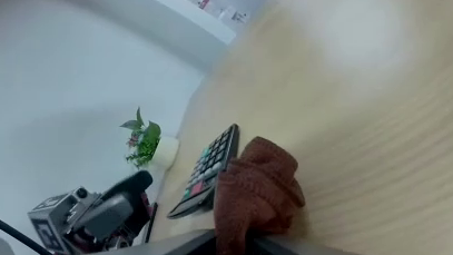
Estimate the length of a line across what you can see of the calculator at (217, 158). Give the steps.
Actual span: about 15.2 cm
Edges: (187, 214), (236, 125)
Apparent span = sqrt((236 - 187)^2 + (214 - 125)^2) = 102 px
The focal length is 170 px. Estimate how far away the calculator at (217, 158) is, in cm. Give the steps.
Distance from the camera = focal length * actual span / apparent span = 170 * 15.2 / 102 = 25.3 cm
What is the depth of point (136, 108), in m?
0.723
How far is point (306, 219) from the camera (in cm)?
11.5
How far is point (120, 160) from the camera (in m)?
0.569
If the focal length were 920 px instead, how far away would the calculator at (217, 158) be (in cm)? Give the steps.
Distance from the camera = focal length * actual span / apparent span = 920 * 15.2 / 102 = 137.1 cm
